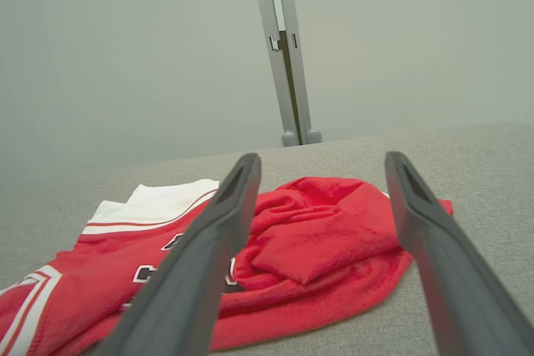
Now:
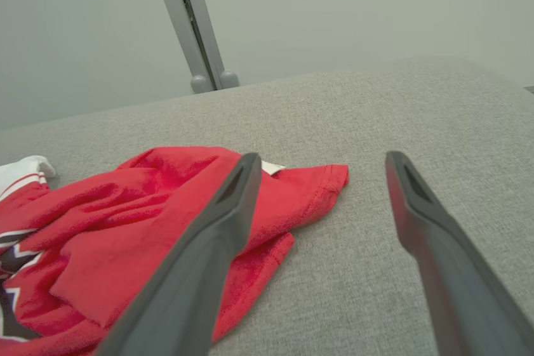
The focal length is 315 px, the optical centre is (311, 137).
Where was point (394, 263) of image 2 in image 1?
[499, 271]
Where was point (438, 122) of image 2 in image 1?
[522, 174]
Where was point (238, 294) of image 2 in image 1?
[385, 277]
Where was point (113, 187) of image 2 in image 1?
[288, 199]
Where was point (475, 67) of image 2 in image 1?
out of view
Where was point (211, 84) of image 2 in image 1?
[298, 138]
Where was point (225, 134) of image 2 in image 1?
[343, 174]
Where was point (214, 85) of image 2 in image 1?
[300, 140]
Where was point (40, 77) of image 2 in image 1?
[165, 125]
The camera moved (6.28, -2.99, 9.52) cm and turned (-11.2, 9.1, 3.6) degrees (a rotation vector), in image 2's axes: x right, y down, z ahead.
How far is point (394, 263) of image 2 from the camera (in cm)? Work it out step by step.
Same point in image 1: (499, 271)
Lens distortion: small
Without the rotation = (499, 271) rotated by (11.2, -9.1, -3.6) degrees = (434, 187)
Shift in y = 187 − 263 = -76 px
Pixels from centre = 187 − 137 = 50 px
Depth = (focal length × move down − pixels from centre × move ahead) / shift = (315 × (-2.99) − 50 × 9.52) / (-76) = (-941.85 − 476) / (-76) = -1417.85 / (-76) = 18.7 cm
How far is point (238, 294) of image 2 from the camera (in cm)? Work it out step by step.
Same point in image 1: (385, 277)
Lens distortion: small
Without the rotation = (385, 277) rotated by (11.2, -9.1, -3.6) degrees = (337, 203)
Shift in x = 337 − 238 = 99 px
Pixels from centre = 337 − 311 = 26 px
Depth = (focal length × move right − pixels from centre × move ahead) / shift = (315 × 6.28 − 26 × 9.52) / 99 = (1978.2 − 247.52) / 99 = 1730.68 / 99 = 17.5 cm
